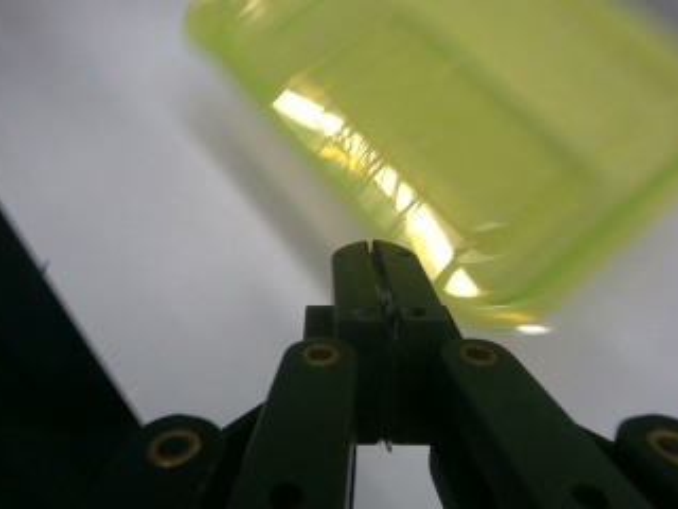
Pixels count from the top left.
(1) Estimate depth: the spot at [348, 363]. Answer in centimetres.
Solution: 7.0
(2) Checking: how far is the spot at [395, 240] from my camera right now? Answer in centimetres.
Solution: 17.9
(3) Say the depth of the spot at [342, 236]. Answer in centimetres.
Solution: 18.1
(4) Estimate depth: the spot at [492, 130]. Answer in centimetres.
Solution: 19.2
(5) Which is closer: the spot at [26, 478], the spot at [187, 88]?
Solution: spot at [26, 478]
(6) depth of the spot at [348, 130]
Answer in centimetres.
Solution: 19.7
